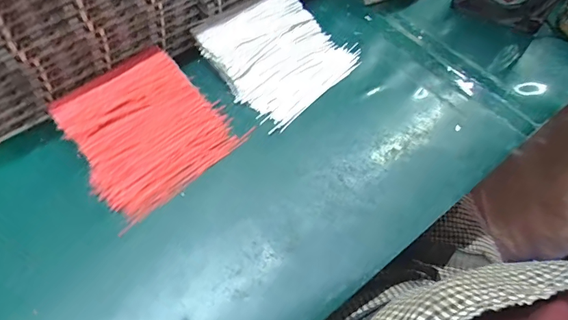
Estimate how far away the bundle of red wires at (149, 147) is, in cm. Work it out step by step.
Opposite edges: (92, 190), (214, 105)
True span ~ 16.9 cm
Apparent span = sqrt((214 - 92)**2 + (190 - 105)**2) = 149 px
Focal length ~ 410 px
Distance from the camera = focal length * true span / apparent span = 410 * 16.9 / 149 = 46.5 cm
